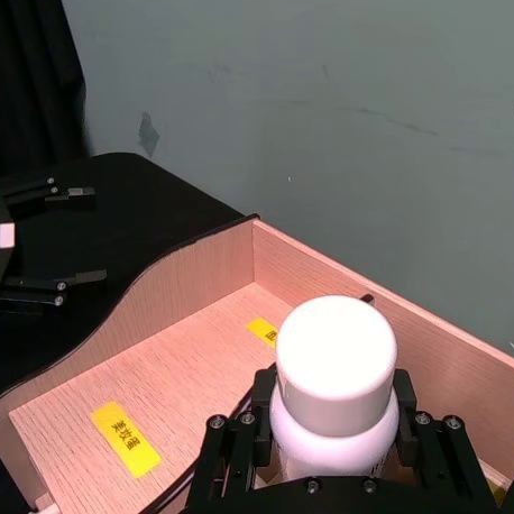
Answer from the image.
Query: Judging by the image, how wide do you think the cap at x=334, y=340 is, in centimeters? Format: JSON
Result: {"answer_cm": 3.1}
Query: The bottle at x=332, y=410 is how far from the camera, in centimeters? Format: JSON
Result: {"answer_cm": 11.4}
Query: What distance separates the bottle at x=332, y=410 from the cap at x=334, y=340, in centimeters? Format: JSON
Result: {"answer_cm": 1.8}
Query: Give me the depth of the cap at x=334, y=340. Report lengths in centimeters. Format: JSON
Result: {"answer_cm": 12.3}
